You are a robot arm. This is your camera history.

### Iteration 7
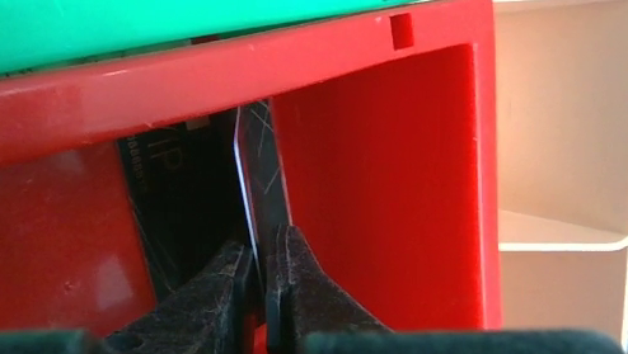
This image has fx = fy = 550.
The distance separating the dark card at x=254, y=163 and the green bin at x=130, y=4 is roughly 3 inches.

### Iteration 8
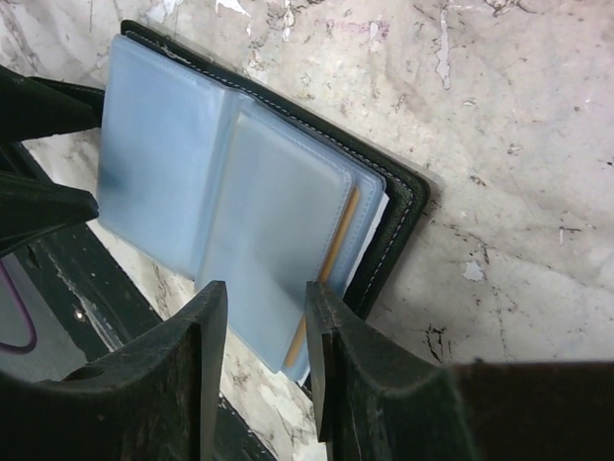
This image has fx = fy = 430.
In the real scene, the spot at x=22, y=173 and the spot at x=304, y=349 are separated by 11 inches, point to point.

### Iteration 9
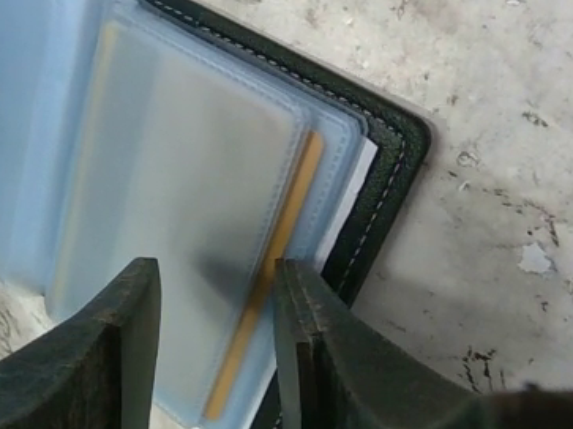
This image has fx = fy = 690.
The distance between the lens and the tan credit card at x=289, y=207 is 6 inches.
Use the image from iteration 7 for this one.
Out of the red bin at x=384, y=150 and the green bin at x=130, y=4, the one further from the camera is the red bin.
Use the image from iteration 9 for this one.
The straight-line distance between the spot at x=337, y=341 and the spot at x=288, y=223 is 2 inches.
